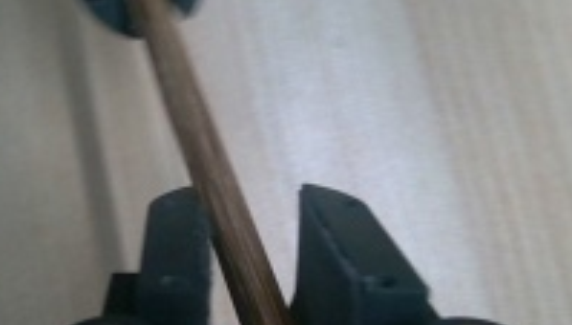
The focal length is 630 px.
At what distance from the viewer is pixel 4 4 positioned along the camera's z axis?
0.157 metres

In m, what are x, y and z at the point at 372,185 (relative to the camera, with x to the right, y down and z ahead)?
(0.022, 0.006, 0.167)

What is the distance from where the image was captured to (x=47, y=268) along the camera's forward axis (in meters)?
0.145

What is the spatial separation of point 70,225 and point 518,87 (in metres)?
0.125

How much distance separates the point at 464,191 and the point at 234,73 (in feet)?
0.222

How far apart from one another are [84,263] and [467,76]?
113 mm

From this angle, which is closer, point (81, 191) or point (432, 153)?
point (81, 191)

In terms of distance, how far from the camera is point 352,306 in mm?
76

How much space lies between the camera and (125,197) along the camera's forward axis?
0.153 m

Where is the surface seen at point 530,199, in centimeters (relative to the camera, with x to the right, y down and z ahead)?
(6.3, 1.0, 17.5)

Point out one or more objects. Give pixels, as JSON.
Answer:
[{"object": "stick", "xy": [222, 205]}]

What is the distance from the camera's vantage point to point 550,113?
7.14 inches

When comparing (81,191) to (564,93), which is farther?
(564,93)

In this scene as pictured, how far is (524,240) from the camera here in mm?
172

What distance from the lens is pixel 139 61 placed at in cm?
16.1

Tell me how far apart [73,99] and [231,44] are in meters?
0.044

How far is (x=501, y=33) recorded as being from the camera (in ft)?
0.602
